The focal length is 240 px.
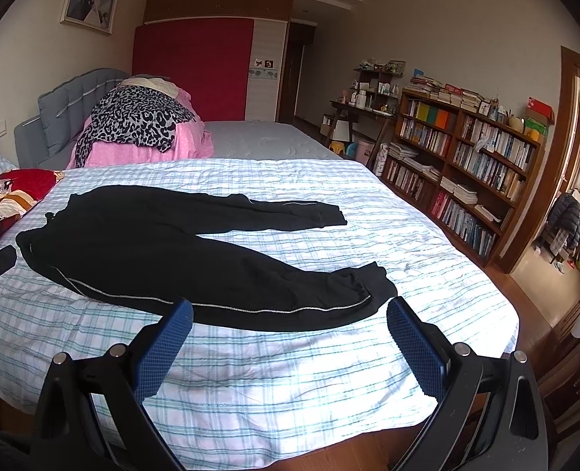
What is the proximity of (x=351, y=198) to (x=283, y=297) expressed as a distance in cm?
45.7

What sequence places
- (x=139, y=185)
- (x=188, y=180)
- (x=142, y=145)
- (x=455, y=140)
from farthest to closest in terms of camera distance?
(x=455, y=140)
(x=142, y=145)
(x=188, y=180)
(x=139, y=185)

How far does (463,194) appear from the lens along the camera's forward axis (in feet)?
5.370

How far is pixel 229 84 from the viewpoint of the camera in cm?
288.2

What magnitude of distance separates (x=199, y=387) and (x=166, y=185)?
627mm

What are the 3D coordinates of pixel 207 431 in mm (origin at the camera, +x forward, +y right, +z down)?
(187, -90, 217)

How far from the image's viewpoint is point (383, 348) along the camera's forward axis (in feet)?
0.993

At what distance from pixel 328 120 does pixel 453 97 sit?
2345 mm

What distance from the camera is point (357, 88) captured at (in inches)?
113.01

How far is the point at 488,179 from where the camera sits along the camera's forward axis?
4.649ft

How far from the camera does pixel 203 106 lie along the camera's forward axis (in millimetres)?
2945

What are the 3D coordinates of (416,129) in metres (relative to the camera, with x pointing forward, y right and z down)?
(2.091, 1.337, -1.109)

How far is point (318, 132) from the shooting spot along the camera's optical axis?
4101mm

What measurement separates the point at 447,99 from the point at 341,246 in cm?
210.2

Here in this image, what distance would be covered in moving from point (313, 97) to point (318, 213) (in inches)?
193.36

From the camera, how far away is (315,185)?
768 mm

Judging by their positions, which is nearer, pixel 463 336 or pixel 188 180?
pixel 463 336

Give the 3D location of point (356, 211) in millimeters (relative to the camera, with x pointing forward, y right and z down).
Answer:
(654, 186, -68)

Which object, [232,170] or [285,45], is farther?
[285,45]

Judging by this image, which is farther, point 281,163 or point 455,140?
point 455,140

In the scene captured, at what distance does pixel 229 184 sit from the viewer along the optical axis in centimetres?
70.9

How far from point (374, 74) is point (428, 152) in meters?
1.515

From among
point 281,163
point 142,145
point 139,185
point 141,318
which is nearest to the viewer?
point 141,318
